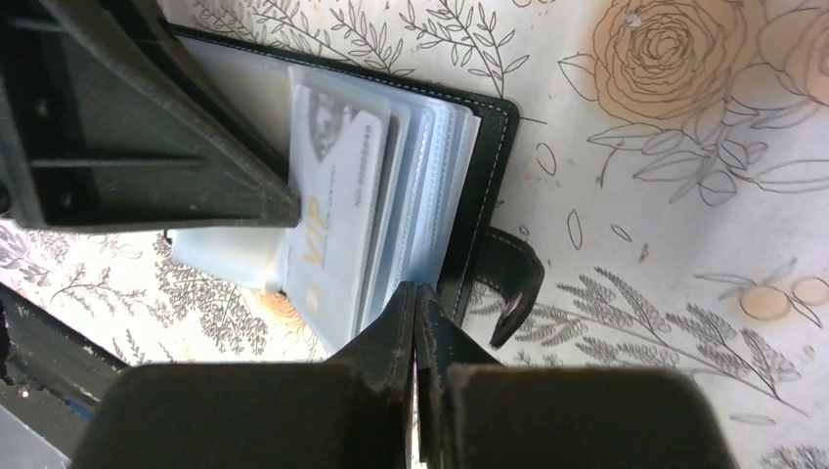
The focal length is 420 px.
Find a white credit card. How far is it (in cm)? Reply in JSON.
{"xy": [337, 132], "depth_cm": 14.5}
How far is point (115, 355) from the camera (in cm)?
27.5
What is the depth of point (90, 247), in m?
0.257
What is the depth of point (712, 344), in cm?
13.0
